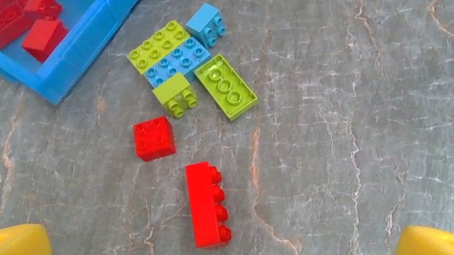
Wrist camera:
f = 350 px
Depth-wise, which is further back, the small green lego at [234, 97] or the small red lego at [46, 35]?
The small red lego, I'd say.
7.3 cm wide hole, the small green lego at [234, 97] pass or not
(yes/no)
Yes
